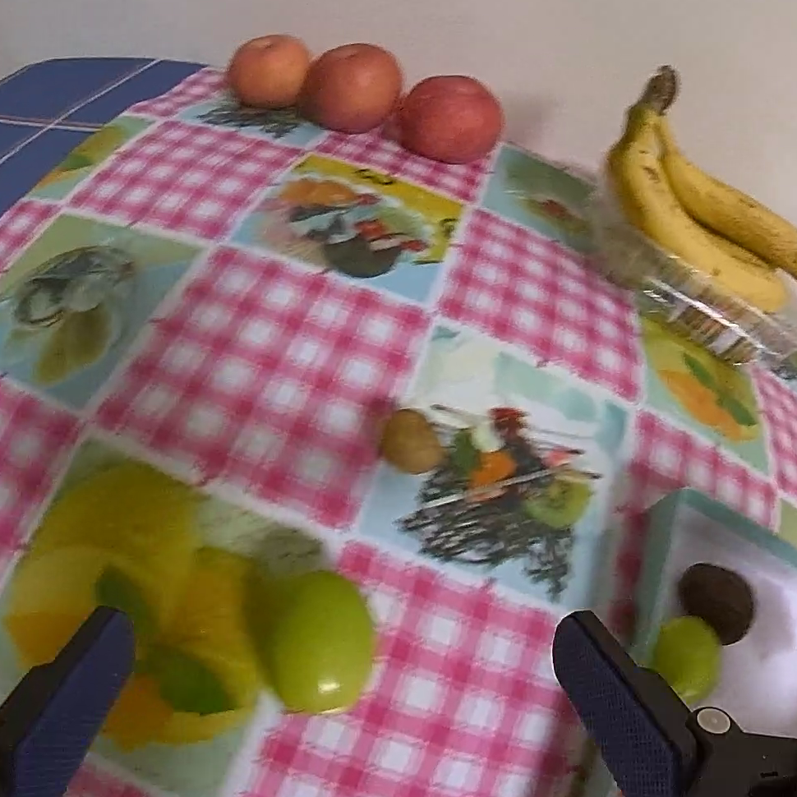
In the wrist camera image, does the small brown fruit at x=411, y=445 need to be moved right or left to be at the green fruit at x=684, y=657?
right

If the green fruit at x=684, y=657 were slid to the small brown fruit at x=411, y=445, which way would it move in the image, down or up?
up

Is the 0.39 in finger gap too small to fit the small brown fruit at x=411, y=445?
yep

